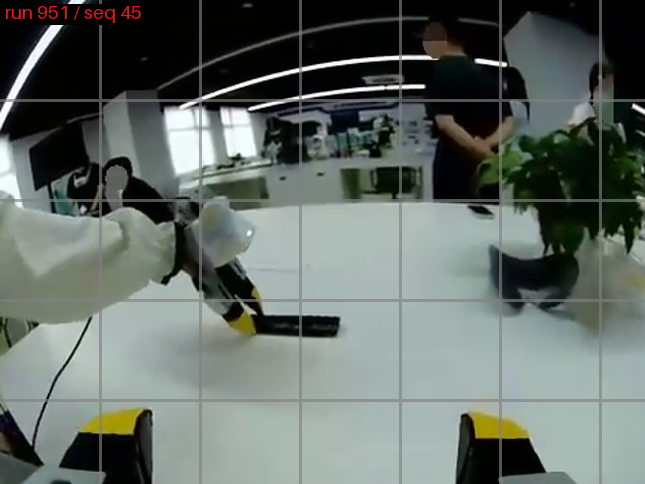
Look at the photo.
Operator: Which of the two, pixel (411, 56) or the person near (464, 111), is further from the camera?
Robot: Pixel (411, 56).
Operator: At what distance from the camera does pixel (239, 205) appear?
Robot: 3.18 meters.
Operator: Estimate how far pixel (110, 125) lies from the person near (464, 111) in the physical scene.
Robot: 4.20 meters.
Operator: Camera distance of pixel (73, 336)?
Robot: 0.43 meters.
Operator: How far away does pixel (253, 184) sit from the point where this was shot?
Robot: 3.09 meters.
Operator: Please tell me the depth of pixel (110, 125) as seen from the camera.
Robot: 3.00 meters.
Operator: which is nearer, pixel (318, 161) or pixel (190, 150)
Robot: Pixel (318, 161).
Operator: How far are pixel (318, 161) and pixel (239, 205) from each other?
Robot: 1.08 meters.
